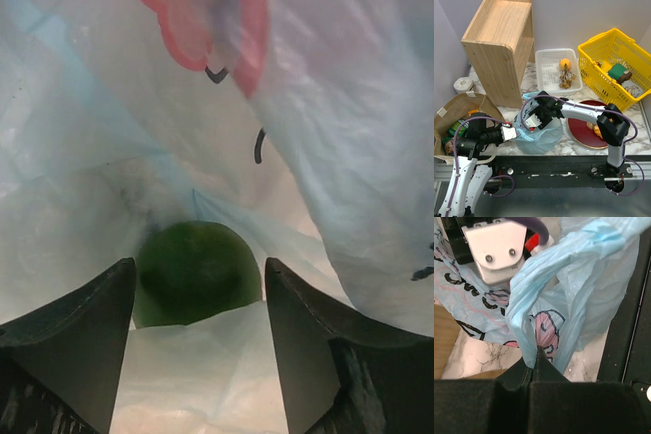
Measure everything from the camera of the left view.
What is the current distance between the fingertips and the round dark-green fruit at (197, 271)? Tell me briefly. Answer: 0.9 cm away.
